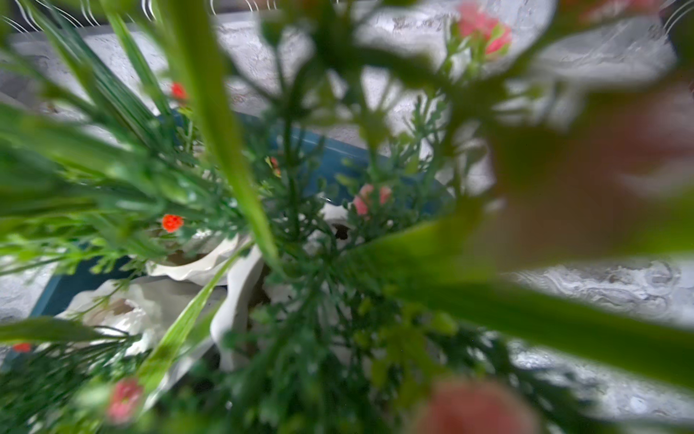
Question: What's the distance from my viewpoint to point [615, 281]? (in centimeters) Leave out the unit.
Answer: 20.1

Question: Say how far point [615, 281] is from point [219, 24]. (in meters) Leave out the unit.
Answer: 0.465

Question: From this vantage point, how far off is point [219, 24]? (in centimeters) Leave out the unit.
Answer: 29.0

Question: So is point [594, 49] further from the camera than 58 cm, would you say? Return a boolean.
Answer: False

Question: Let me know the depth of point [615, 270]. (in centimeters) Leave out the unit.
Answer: 20.2

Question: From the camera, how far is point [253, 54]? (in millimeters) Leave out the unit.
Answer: 280

